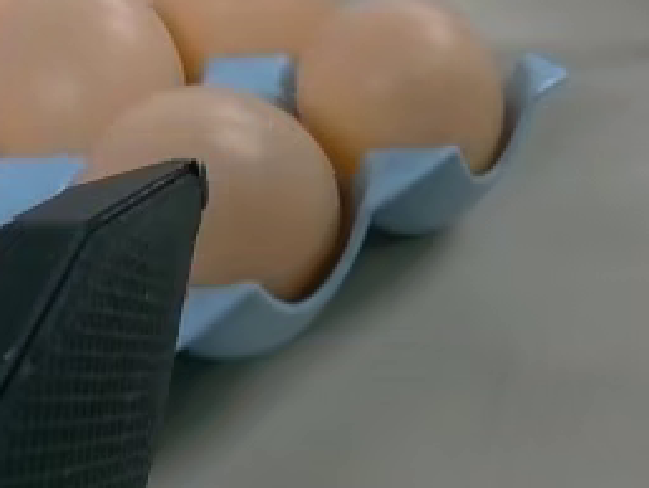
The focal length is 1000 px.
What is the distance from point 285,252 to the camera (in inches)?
7.48

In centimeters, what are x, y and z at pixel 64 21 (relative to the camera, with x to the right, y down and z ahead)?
(-5.8, -5.0, 22.8)

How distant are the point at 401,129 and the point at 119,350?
0.13 meters

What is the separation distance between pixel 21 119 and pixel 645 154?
0.14 m

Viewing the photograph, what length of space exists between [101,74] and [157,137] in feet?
0.15

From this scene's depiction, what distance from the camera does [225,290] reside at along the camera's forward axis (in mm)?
181

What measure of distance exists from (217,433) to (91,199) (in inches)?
4.20

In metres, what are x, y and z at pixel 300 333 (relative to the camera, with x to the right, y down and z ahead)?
(-0.004, 0.018, 0.206)

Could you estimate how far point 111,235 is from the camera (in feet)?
0.27

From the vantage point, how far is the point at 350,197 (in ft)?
0.67

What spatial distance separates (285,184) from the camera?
0.629ft

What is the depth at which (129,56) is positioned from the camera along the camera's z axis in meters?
0.23

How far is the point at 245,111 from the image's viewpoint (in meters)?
0.19

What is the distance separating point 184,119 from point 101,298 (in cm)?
11.3

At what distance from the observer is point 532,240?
0.22 m

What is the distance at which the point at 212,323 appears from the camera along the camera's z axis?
0.18 meters

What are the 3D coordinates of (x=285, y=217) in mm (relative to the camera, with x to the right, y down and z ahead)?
(-7, -5, 190)
